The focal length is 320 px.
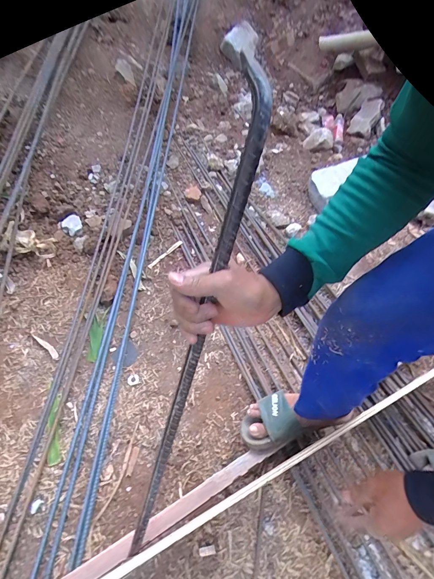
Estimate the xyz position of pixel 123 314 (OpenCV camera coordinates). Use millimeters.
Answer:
(-309, 83, 1065)

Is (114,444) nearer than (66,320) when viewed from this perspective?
Yes

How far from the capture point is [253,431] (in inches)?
29.45

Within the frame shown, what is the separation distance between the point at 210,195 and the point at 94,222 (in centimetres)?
48.5

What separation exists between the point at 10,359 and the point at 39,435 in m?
0.244

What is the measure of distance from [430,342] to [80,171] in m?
1.353

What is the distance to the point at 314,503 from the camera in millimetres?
755

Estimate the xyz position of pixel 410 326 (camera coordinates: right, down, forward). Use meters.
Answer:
(0.230, 0.044, 0.382)

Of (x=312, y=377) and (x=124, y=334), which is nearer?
(x=312, y=377)

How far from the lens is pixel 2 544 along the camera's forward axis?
2.332 ft

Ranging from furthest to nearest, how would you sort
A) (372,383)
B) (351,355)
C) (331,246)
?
(372,383) → (351,355) → (331,246)

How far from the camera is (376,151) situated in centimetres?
37.7

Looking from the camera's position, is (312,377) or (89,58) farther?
(89,58)

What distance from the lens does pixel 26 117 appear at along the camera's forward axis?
1.111 meters

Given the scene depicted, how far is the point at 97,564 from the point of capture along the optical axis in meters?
0.598

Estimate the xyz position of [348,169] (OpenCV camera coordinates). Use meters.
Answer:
(0.580, -0.528, 1.412)

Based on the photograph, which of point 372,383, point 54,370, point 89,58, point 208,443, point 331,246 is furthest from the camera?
point 89,58

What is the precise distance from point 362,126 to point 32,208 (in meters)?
1.549

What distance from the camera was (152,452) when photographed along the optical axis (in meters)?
0.826

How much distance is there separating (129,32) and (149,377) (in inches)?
61.69

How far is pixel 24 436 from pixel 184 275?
0.768 meters

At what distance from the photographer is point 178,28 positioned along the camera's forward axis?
65.29 inches

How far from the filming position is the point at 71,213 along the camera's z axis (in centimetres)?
123.8
